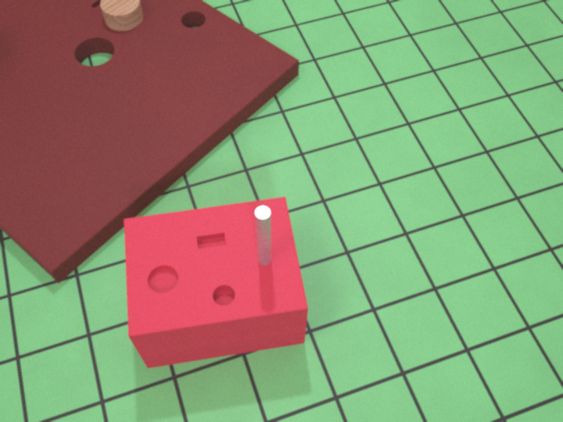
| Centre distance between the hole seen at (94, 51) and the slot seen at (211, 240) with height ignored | 19.3 centimeters |
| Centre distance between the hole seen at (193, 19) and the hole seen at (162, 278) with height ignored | 22.2 centimeters |
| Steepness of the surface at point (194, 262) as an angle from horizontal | 0° |
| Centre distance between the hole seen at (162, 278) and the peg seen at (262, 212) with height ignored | 5.1 centimeters |
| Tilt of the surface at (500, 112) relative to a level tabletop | 0° |
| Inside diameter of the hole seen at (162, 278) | 1.5 centimeters |
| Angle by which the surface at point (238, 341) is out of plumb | 0° |
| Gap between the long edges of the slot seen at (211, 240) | 0.7 centimeters |
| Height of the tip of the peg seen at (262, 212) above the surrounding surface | 4.5 centimeters |
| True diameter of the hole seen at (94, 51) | 2.8 centimeters |
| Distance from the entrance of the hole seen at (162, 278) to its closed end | 0.4 centimeters |
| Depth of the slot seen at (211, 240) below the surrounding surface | 0.5 centimeters |
